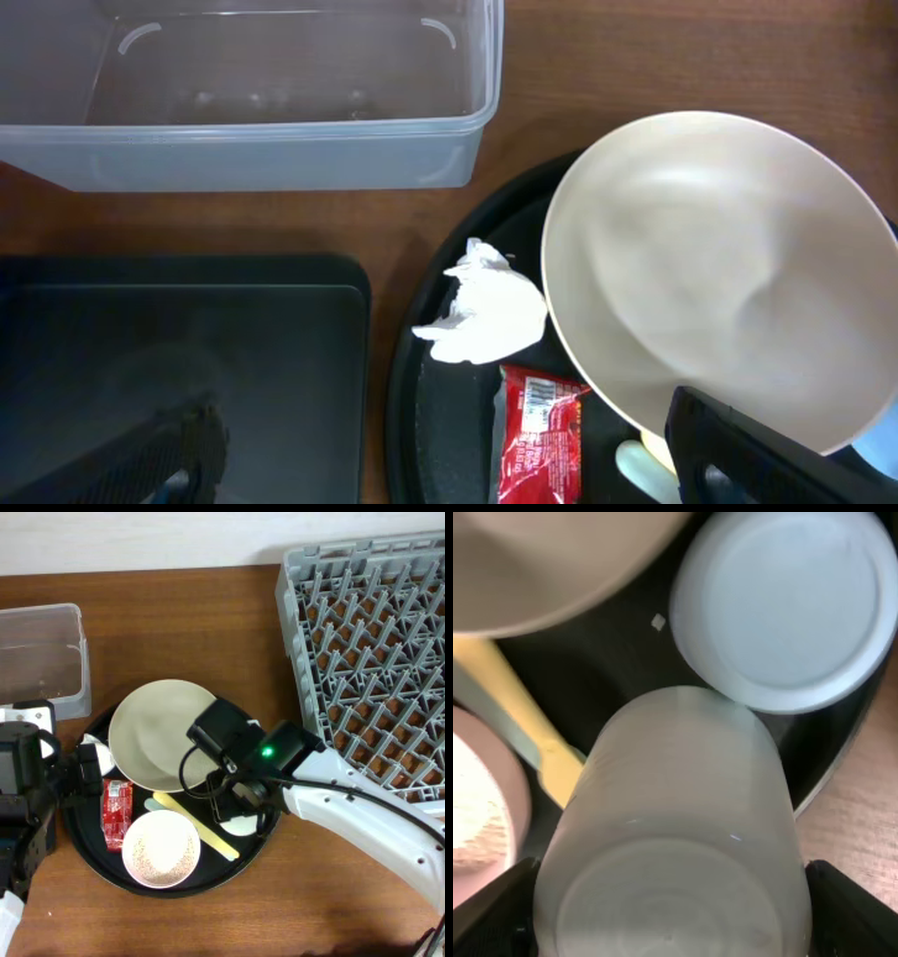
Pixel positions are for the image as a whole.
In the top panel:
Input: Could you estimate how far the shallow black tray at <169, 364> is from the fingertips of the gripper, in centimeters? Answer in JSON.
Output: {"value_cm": 26.5}
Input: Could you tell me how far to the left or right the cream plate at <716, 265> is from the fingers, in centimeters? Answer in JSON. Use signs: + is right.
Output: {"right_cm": 17.8}
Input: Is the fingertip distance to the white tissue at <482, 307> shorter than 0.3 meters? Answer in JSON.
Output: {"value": true}
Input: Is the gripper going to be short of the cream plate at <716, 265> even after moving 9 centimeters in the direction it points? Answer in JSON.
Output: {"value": true}
